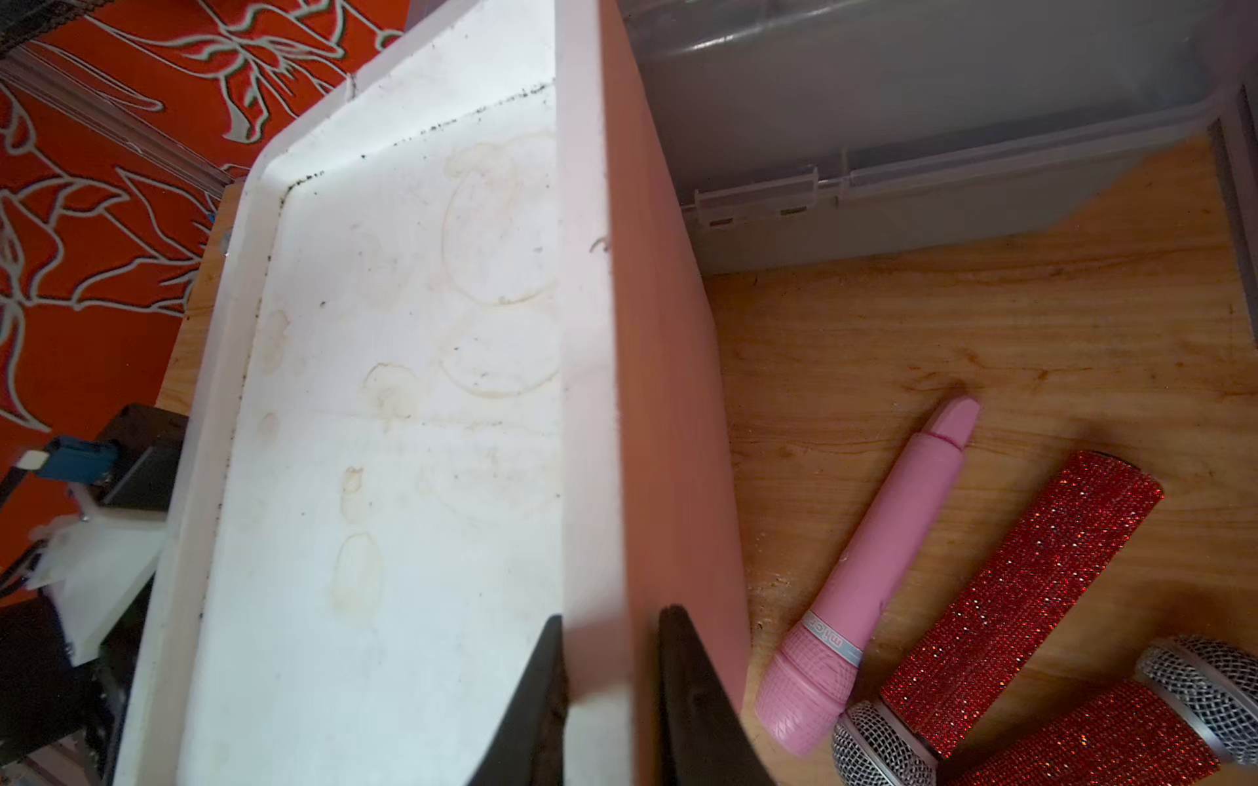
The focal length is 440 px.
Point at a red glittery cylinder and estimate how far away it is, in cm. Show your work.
Location: (1076, 525)
Opposite edges: (910, 728), (1127, 463)
Apparent size = √((1127 - 910)² + (728 - 463)²) = 343 px
Actual size ≈ 18.2 cm
Distance from the camera = focal length × actual size / apparent size = 440 × 18.2 / 343 = 23.3 cm
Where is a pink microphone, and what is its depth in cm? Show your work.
Location: (810, 675)
Opposite edges: (779, 742), (946, 402)
Apparent size = √((946 - 779)² + (742 - 402)²) = 379 px
Actual size ≈ 22.7 cm
Distance from the camera = focal length × actual size / apparent size = 440 × 22.7 / 379 = 26.4 cm
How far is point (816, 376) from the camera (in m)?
0.34
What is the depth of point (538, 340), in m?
0.13
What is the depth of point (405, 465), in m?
0.14
